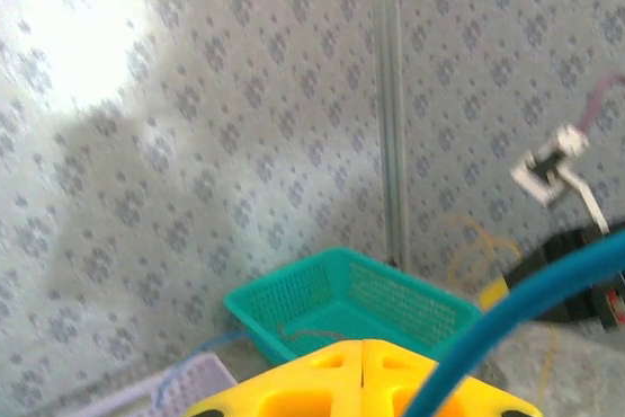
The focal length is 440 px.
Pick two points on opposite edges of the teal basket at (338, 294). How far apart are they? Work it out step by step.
Real size ≈ 36.5 cm
Opposite edges: (230, 309), (465, 300)
Size in the image = √((465 − 230)² + (309 − 300)²) = 235 px
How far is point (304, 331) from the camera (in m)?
0.791
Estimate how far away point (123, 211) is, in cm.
61.3
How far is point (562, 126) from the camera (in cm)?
72.0
